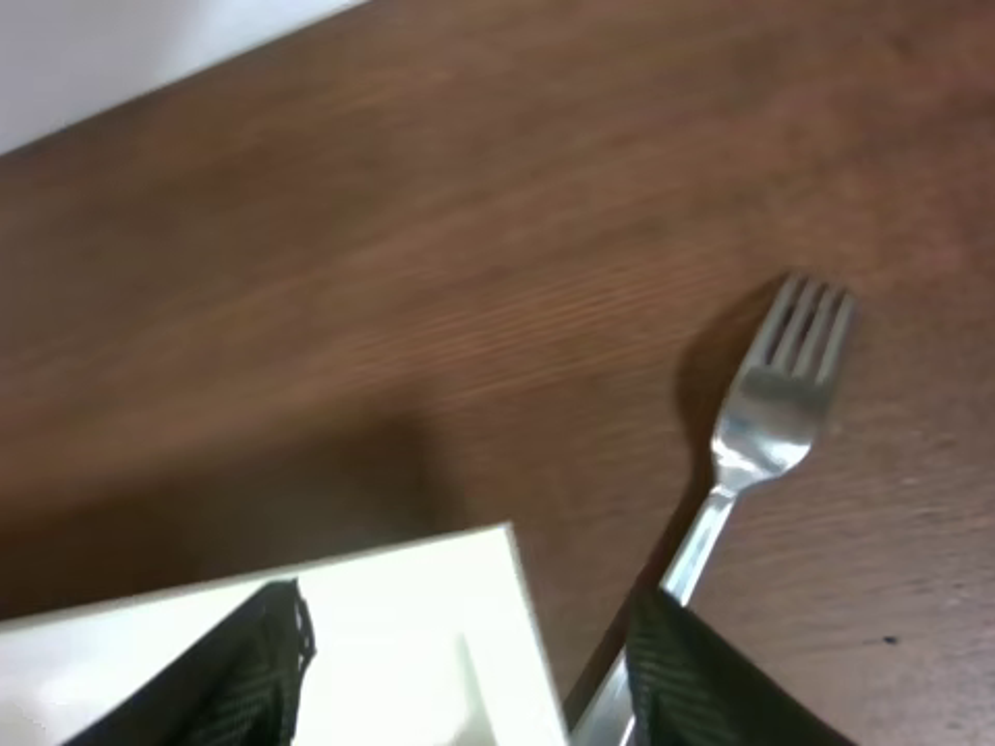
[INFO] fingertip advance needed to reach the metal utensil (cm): 11.1
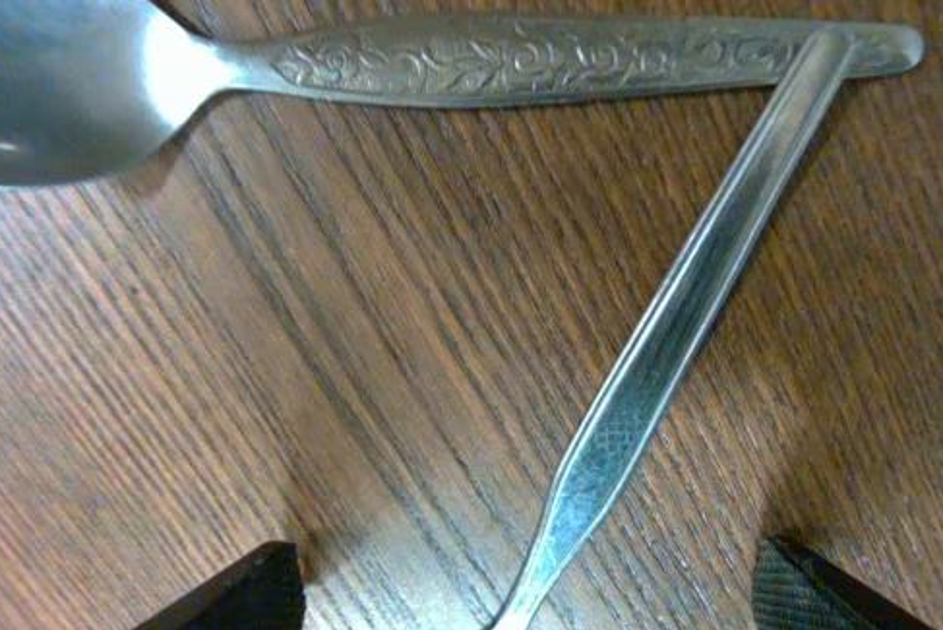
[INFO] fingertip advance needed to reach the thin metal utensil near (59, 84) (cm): 1.7
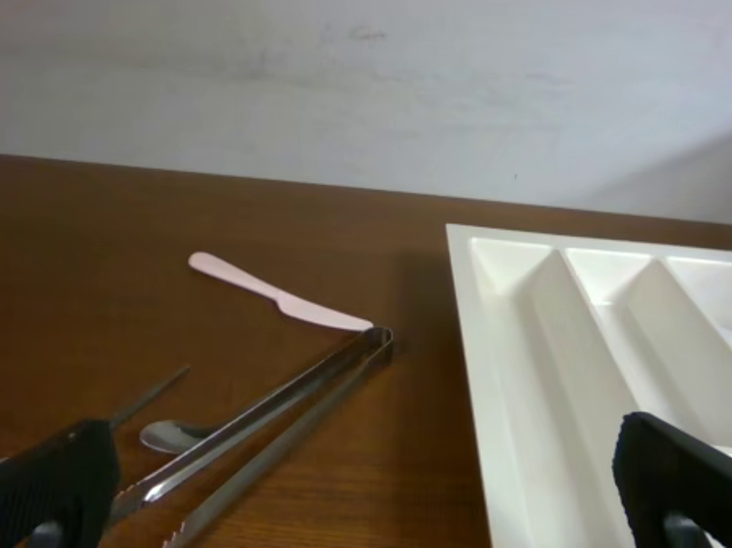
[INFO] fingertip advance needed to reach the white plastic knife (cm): 28.1
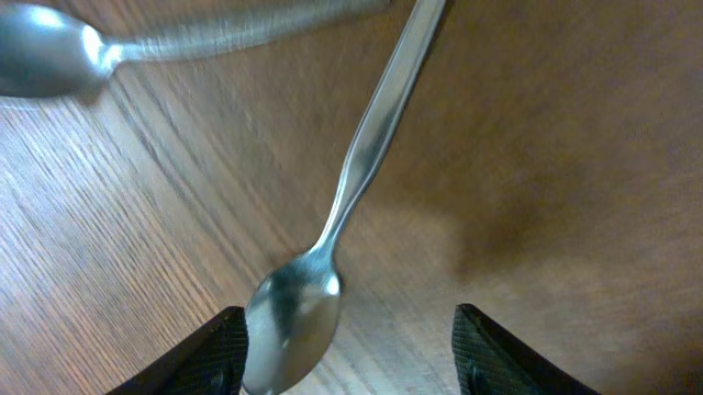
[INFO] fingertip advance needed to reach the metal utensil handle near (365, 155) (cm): 3.3
